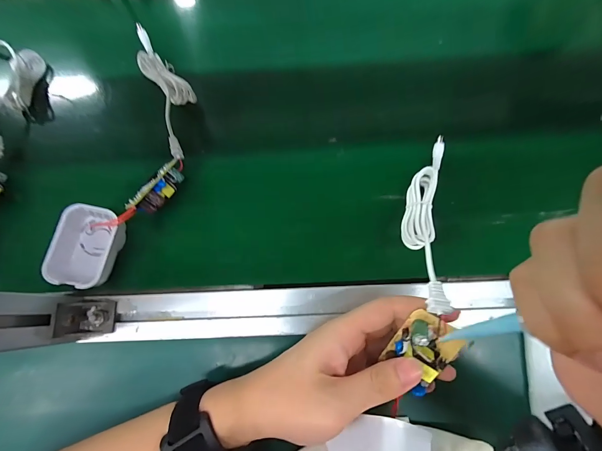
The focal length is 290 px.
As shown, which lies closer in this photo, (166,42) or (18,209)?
(18,209)

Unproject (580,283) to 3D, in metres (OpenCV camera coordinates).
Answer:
(0.083, 0.017, 0.087)

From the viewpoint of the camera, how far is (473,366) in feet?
0.82

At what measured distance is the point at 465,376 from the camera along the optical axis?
0.25 meters

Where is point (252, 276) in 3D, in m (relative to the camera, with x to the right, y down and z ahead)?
(-0.075, 0.079, 0.453)

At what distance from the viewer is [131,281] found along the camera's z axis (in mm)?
302

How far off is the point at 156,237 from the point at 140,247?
1.9 cm

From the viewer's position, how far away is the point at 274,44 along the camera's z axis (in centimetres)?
63.4

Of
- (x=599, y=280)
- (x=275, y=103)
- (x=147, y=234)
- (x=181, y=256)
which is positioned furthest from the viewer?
(x=275, y=103)

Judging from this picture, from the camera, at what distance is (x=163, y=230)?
1.084ft

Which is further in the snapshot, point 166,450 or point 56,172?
point 56,172

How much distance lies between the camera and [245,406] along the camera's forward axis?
192mm

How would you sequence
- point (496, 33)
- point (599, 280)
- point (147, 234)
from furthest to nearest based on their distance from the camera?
point (496, 33), point (147, 234), point (599, 280)

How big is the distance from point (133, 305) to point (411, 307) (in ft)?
0.79

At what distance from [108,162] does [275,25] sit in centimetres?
44.4

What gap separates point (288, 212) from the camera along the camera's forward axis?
19.72 inches

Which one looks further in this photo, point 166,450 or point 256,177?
point 256,177

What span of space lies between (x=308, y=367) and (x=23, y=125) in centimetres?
41.7

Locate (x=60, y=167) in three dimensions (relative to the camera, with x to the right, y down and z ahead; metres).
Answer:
(-0.310, -0.074, 0.378)

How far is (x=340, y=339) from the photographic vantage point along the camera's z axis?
194 millimetres

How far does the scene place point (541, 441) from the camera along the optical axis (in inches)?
5.24

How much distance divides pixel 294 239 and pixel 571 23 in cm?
85.3
